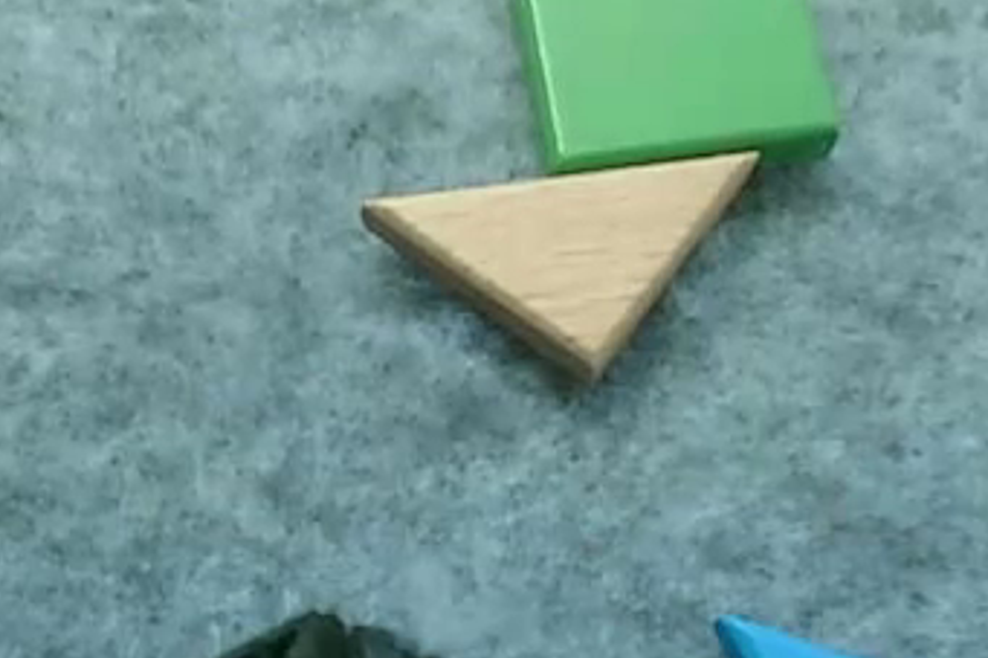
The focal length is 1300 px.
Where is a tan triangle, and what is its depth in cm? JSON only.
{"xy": [563, 259], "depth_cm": 15.4}
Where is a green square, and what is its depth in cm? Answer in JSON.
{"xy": [667, 21], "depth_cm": 16.3}
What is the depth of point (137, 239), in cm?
16.7
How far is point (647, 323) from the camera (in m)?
0.161
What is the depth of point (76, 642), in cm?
15.3
